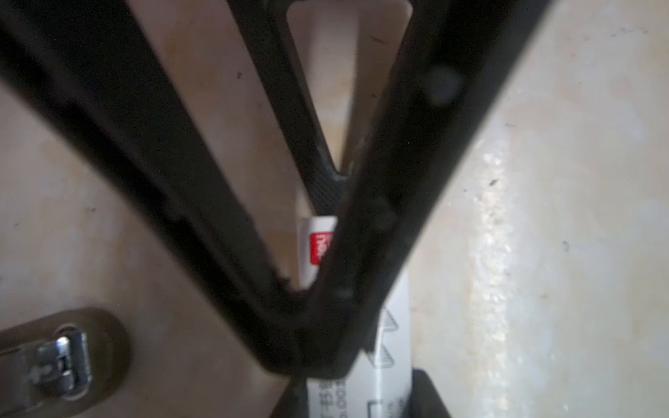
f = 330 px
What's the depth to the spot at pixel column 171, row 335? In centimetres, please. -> Approximately 10.7 centimeters.
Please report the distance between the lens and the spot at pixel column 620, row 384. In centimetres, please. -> It's about 9.3 centimeters away.
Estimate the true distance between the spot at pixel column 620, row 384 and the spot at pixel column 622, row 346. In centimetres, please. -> Roughly 1.0 centimeters in a straight line.
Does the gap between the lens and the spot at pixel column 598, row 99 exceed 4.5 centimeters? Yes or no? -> Yes.
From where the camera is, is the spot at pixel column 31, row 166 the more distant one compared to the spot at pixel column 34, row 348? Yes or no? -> Yes.
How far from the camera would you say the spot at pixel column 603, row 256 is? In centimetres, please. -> I'd say 9.8 centimeters.
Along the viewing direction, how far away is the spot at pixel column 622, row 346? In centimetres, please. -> Its depth is about 9.4 centimeters.
